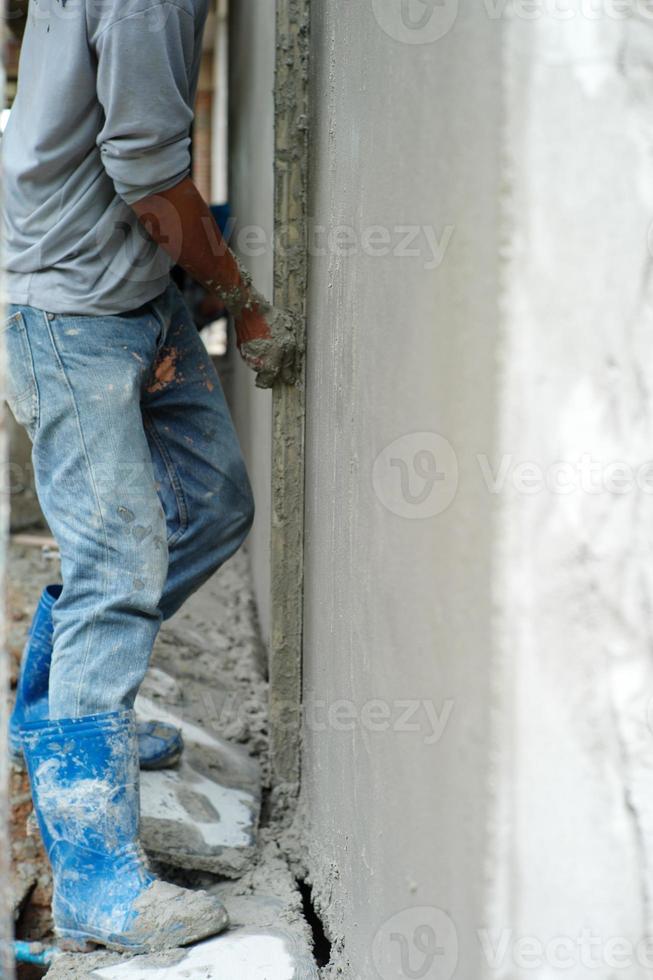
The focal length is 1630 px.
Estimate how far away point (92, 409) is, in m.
2.421
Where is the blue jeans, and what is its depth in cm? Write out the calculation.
Location: (125, 483)
Edges: (122, 315), (125, 705)
Span in the image = √((125 − 122)² + (705 − 315)²) = 390 px
Actual span ≈ 58.7 cm
Distance from the camera = focal length × actual span / span in the image = 1630 × 58.7 / 390 = 245.3 cm
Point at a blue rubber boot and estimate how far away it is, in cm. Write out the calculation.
Location: (104, 841)
Edges: (54, 721), (150, 951)
Span in the image = √((150 − 54)² + (951 − 721)²) = 249 px
Actual span ≈ 36.6 cm
Distance from the camera = focal length × actual span / span in the image = 1630 × 36.6 / 249 = 239.6 cm
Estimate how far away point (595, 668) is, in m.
1.692
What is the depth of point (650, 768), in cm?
170.8
